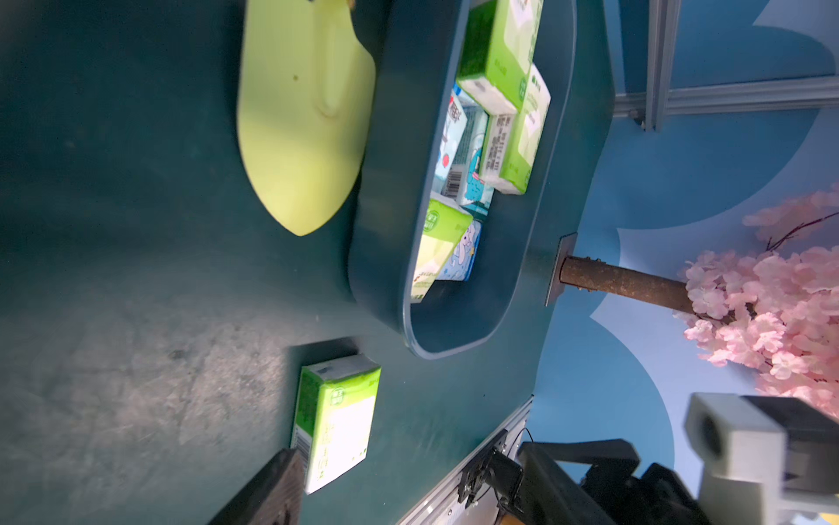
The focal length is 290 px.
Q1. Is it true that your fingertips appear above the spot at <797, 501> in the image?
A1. Yes

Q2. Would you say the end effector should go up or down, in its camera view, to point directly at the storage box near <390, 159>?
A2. Up

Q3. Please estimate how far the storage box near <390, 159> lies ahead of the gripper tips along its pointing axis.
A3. 4.3 inches

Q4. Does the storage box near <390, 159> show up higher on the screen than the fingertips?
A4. Yes

